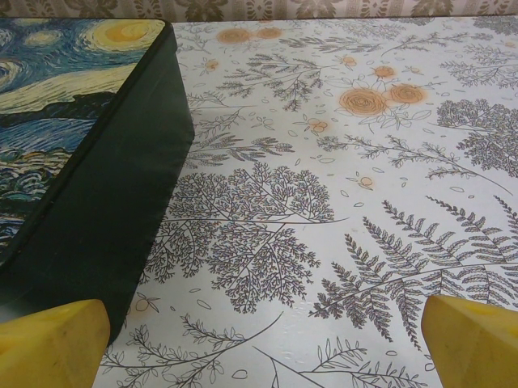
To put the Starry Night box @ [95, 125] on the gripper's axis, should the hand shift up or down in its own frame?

up

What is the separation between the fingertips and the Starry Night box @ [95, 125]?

approximately 4.0 inches

